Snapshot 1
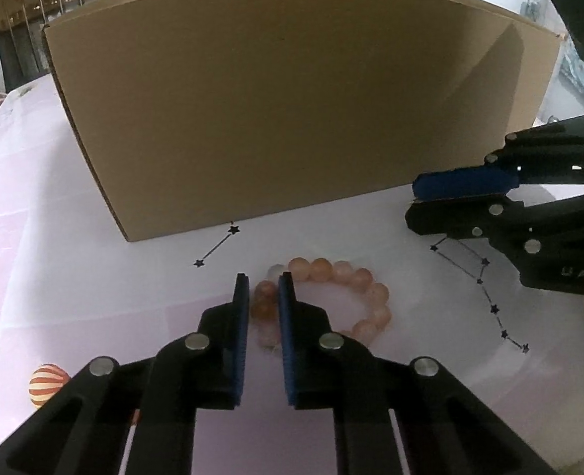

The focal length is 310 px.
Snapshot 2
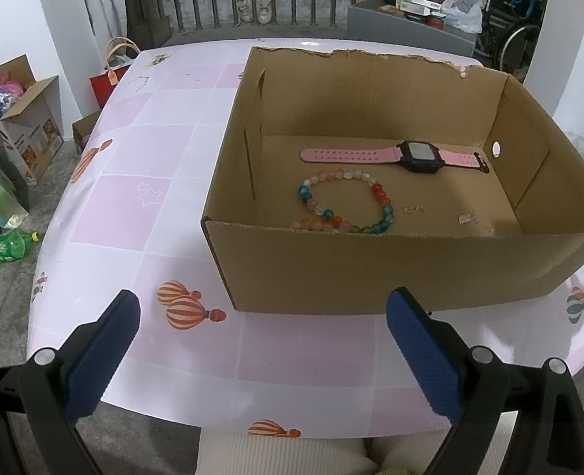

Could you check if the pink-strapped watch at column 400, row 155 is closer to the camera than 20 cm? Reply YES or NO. NO.
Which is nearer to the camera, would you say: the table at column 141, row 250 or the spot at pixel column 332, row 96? The table at column 141, row 250.
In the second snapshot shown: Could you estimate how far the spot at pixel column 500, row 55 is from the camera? Around 119.8 cm.
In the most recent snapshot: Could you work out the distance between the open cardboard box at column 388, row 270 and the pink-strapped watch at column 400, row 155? Around 19.4 cm.
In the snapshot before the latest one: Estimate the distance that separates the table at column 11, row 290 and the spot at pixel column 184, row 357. Around 13.8 cm.
